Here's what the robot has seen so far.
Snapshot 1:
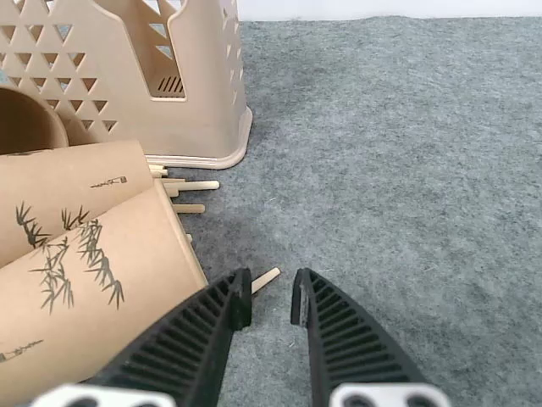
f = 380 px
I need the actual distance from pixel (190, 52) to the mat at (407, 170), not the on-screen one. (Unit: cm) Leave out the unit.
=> 15.9
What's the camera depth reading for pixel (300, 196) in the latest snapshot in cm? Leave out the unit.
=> 25.3
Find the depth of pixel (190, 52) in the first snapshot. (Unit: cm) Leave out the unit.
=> 20.4
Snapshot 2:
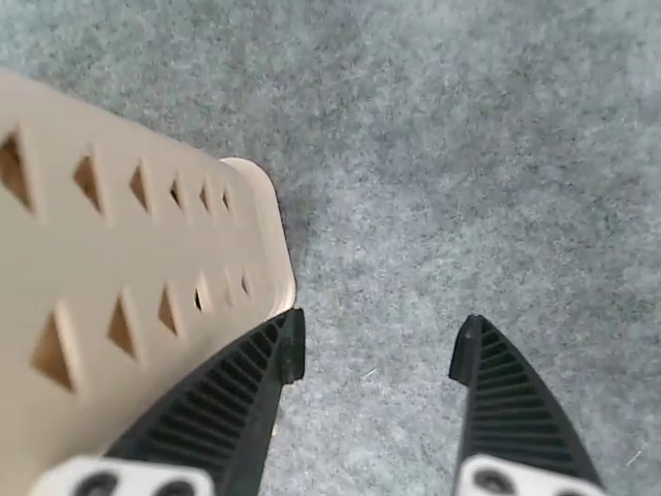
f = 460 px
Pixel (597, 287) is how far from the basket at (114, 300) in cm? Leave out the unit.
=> 16.3
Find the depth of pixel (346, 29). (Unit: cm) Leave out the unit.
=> 18.4
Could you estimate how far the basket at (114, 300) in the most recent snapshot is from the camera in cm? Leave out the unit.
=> 8.1
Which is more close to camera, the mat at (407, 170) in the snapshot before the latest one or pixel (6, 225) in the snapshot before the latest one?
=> pixel (6, 225) in the snapshot before the latest one
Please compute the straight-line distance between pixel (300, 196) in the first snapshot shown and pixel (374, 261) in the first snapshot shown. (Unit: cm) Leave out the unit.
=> 6.5
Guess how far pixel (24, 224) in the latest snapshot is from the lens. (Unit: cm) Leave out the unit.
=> 6.5
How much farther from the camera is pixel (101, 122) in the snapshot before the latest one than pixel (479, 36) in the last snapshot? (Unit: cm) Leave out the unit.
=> 7.3
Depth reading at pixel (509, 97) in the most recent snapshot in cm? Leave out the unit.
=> 17.5
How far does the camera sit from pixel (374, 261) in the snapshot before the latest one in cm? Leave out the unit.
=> 22.1
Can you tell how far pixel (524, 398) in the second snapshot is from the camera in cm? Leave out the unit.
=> 9.5
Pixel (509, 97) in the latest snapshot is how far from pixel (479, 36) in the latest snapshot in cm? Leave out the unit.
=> 2.6
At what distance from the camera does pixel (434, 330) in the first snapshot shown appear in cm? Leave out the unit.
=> 19.5
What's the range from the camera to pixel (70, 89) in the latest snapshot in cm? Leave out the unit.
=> 20.4
